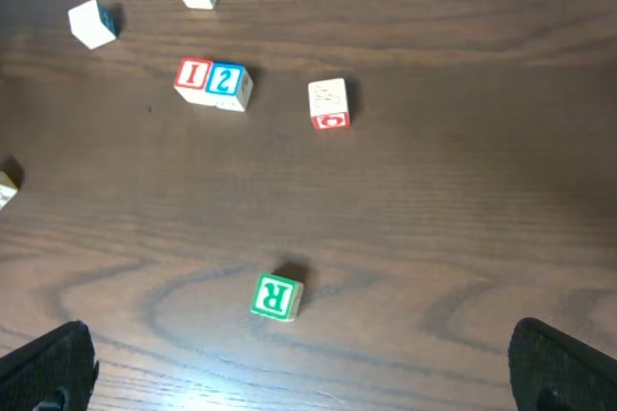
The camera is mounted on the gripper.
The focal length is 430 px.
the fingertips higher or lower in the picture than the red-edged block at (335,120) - lower
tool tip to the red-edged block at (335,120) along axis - 0.274 m
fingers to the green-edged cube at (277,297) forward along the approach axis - 0.182 m
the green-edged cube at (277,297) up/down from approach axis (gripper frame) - 0.125 m down
